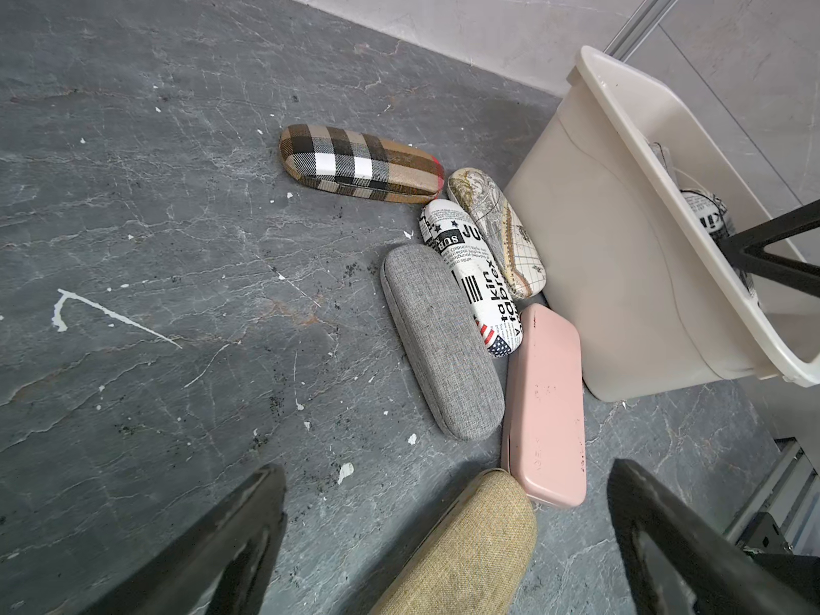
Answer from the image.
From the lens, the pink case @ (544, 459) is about twenty-seven centimetres away.
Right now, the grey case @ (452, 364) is seventeen centimetres from the gripper tips.
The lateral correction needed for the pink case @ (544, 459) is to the right.
